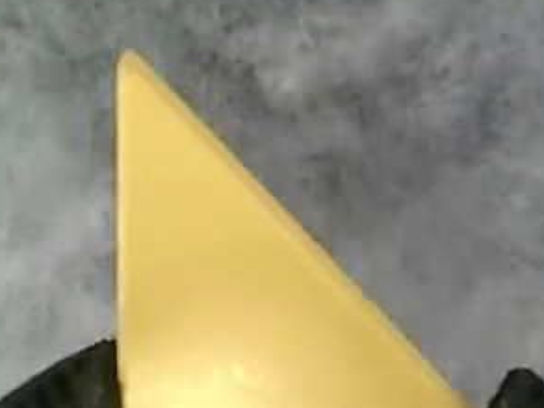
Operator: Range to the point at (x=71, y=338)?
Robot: Roughly 155 mm
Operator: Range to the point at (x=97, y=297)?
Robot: Roughly 152 mm
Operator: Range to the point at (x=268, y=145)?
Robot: Roughly 142 mm
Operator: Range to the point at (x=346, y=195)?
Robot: Roughly 145 mm
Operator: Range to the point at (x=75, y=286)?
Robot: Roughly 151 mm
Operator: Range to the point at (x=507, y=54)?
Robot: Roughly 137 mm
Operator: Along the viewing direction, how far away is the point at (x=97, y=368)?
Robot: Roughly 112 mm
